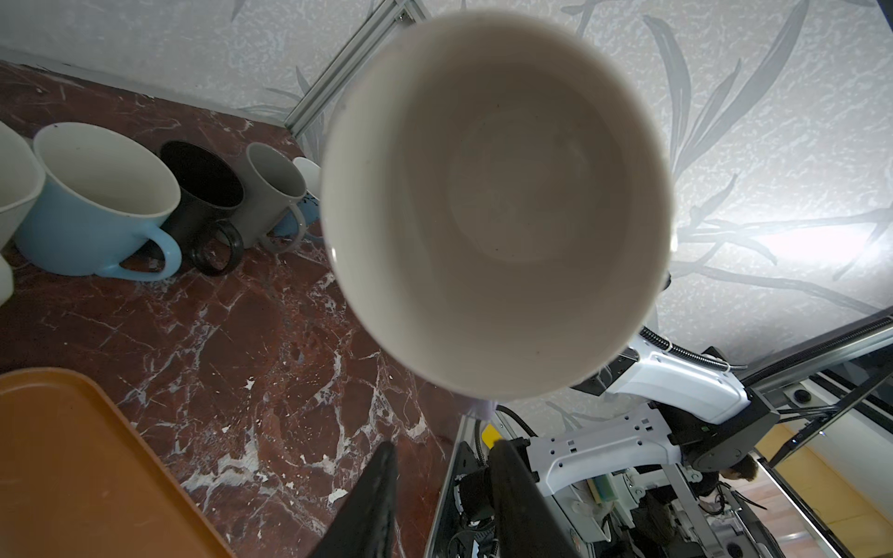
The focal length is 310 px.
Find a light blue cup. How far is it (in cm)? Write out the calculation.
Location: (72, 225)
Opposite edges: (93, 274), (120, 134)
Size in the image = √((120 − 93)² + (274 − 134)²) = 143 px
Real size ≈ 11.5 cm
Distance = focal length × real size / size in the image = 310 × 11.5 / 143 = 24.9 cm
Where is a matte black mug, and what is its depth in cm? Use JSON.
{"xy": [200, 214], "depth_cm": 31.8}
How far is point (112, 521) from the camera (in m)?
0.224
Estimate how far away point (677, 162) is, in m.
0.620
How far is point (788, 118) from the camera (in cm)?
56.1
